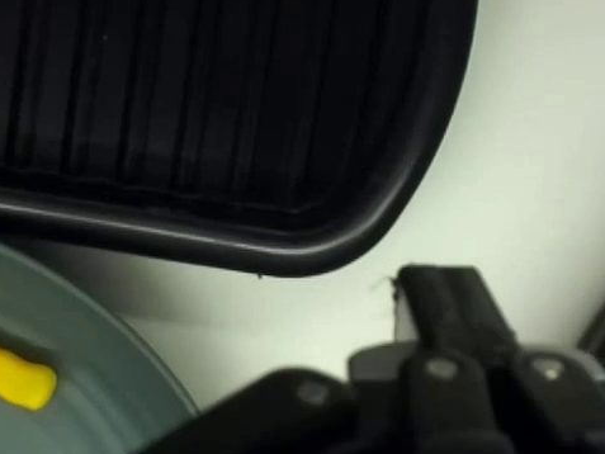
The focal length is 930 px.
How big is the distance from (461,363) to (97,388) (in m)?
0.19

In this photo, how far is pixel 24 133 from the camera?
29.3cm

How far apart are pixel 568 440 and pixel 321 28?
0.20m

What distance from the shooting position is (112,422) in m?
0.30

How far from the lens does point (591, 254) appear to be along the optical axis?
0.997ft

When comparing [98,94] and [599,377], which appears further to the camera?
[98,94]

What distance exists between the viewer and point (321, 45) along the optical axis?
0.962 feet

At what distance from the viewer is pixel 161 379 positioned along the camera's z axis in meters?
0.28

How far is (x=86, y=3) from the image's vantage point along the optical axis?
29.0 centimetres

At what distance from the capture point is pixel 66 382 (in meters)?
0.30

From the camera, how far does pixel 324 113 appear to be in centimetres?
29.4

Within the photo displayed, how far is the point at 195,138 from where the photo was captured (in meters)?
0.29

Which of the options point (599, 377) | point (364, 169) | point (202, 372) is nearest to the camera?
point (599, 377)

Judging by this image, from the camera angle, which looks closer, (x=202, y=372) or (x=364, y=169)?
(x=364, y=169)

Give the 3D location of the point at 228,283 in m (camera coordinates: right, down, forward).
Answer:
(-0.024, 0.018, 0.303)

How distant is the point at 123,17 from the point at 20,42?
0.03m

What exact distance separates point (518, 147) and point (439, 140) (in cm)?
3.7

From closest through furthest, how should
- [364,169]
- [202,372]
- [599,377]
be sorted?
[599,377]
[364,169]
[202,372]

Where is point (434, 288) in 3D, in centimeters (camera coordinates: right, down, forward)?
(2.2, 1.0, 15.6)

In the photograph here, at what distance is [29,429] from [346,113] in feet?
0.48

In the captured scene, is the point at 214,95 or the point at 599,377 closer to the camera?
the point at 599,377

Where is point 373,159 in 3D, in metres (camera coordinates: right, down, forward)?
(0.021, -0.021, 0.281)

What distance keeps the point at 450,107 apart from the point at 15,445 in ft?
0.58
